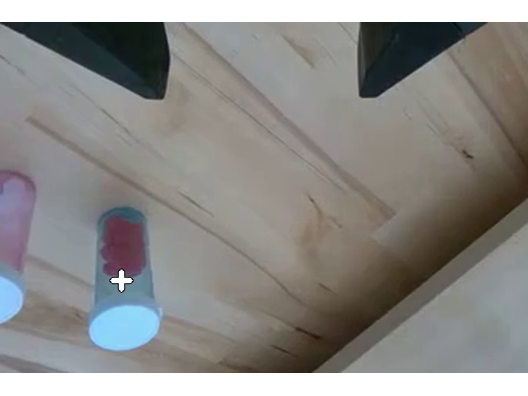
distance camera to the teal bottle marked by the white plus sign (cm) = 20.2
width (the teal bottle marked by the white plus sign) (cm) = 2.3
